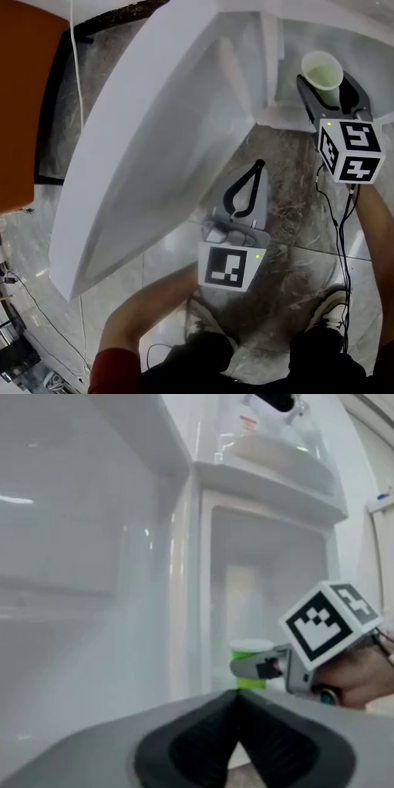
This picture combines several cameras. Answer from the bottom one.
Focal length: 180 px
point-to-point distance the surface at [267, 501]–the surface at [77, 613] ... 11 inches
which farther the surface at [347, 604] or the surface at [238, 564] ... the surface at [238, 564]
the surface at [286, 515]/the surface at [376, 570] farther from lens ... the surface at [376, 570]
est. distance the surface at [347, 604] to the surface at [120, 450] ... 9 inches
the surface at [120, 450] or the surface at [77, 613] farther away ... the surface at [120, 450]
